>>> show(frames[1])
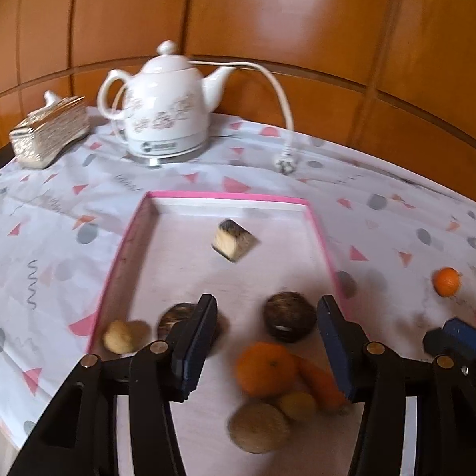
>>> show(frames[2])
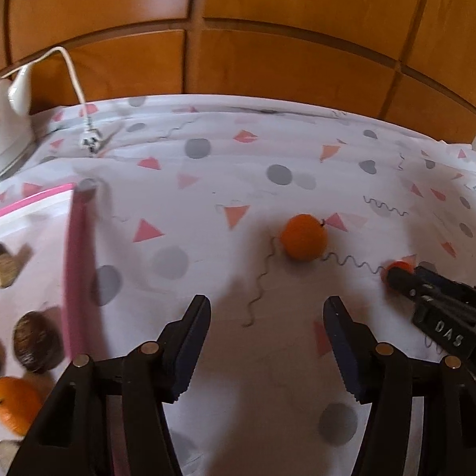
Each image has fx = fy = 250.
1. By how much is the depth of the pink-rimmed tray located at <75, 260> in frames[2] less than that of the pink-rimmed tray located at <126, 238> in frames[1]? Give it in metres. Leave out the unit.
0.059
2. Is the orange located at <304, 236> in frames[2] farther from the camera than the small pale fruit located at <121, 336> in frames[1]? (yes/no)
yes
